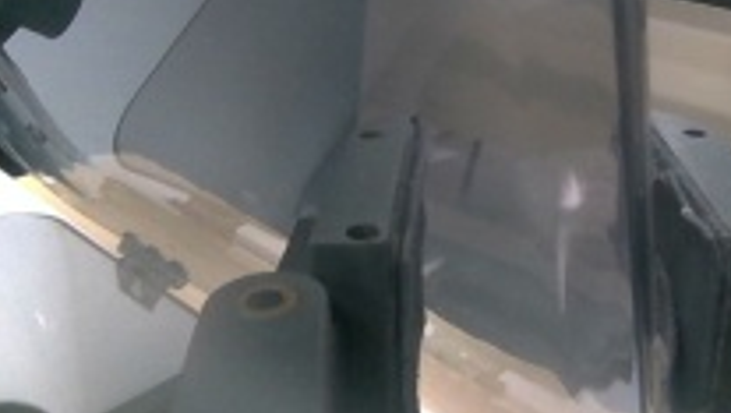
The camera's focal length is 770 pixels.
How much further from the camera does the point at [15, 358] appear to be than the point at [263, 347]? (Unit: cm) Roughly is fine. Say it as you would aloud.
Twenty-three centimetres.
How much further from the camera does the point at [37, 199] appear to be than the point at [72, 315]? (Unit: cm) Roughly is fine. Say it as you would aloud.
Nineteen centimetres.
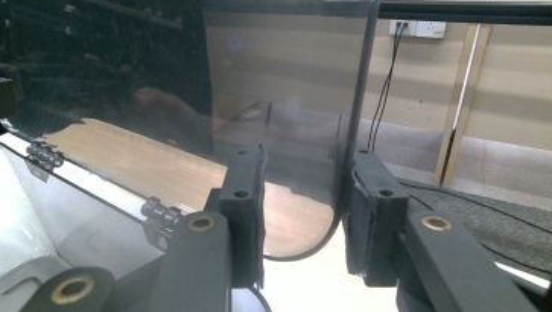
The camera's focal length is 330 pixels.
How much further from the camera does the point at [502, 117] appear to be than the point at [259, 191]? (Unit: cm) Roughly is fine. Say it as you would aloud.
One hundred four centimetres.
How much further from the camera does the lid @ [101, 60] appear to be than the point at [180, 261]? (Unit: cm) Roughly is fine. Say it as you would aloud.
Twelve centimetres.
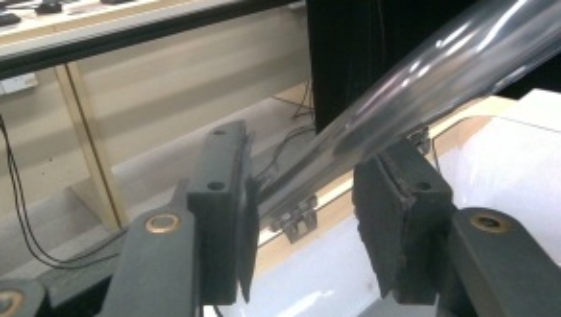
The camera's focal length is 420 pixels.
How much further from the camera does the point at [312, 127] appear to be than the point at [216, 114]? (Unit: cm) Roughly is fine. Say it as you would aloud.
Forty-four centimetres.
